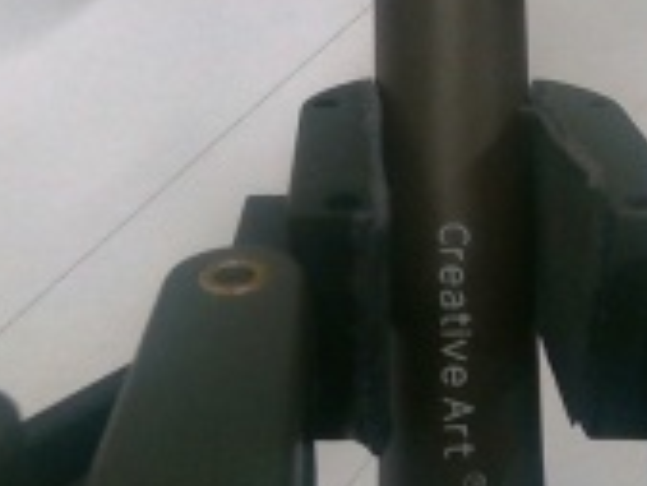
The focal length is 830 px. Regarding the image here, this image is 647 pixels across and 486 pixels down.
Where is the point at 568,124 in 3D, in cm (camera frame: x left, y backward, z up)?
(-2.9, -9.7, 1.4)

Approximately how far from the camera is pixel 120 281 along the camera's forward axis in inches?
8.86

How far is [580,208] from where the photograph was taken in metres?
0.087

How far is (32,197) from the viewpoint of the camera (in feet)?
0.771

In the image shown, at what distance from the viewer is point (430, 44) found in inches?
3.71

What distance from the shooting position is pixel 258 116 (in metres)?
0.252

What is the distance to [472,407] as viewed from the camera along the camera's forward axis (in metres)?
0.096

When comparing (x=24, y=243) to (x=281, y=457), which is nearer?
(x=281, y=457)

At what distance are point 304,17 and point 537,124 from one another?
18.5cm

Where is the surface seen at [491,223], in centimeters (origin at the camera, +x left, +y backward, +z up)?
(-2.0, -9.6, 0.2)

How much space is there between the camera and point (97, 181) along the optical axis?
23.9 cm

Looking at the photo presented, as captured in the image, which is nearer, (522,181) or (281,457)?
(281,457)

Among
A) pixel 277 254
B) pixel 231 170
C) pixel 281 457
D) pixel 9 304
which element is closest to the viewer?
pixel 281 457

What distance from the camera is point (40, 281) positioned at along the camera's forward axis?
0.734ft

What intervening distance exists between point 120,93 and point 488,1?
0.582 ft

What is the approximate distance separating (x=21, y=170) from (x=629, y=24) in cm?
20.3

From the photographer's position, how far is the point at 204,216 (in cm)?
23.6

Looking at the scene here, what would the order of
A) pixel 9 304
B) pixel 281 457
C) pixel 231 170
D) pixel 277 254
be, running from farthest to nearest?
pixel 231 170 > pixel 9 304 > pixel 277 254 > pixel 281 457

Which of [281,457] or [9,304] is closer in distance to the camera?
[281,457]

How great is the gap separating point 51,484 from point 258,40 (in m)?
0.214

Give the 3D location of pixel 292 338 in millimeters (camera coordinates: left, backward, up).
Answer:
(2, -71, -8)
